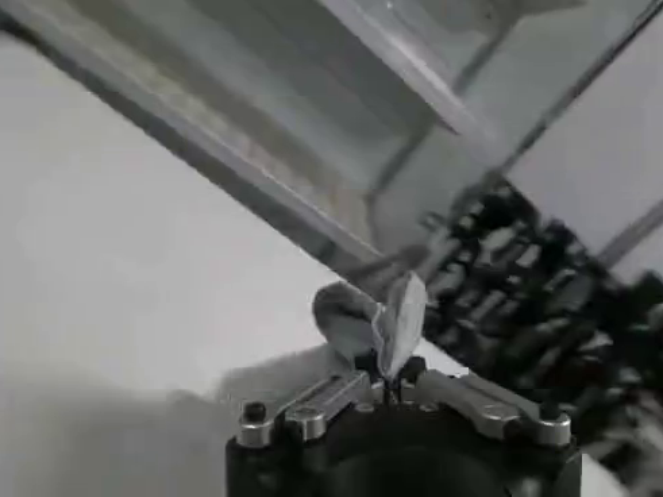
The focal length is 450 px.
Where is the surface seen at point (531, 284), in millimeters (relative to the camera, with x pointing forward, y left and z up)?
(1313, -608, -109)

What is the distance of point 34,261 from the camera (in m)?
0.33

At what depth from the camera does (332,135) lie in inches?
51.59

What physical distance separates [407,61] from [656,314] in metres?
1.56

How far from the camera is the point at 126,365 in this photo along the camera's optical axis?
315 mm

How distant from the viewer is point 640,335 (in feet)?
4.85

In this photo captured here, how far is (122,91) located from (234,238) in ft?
1.68

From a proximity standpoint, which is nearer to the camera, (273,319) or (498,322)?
(273,319)

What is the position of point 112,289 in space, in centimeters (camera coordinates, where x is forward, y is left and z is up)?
(35.8, 17.0, -3.2)

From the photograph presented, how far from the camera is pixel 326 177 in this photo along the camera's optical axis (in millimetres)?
1259

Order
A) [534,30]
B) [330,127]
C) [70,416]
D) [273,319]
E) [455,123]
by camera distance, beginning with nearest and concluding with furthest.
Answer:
[70,416] → [273,319] → [455,123] → [534,30] → [330,127]

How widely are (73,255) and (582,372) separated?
1.56m

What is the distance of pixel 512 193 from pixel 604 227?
0.91 m

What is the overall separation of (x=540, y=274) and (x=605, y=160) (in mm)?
679

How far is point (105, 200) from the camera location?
0.43 meters

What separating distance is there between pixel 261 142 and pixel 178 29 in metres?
0.37

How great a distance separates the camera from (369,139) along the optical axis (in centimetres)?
132.1

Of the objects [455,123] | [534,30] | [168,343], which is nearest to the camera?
[168,343]

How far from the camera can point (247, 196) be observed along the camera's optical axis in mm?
1341

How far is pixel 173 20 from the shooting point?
1.16 m

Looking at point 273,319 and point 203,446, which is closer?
point 203,446

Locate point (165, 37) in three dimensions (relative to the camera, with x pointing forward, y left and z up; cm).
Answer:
(116.8, 42.1, 53.8)

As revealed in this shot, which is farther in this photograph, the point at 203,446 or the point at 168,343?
the point at 168,343
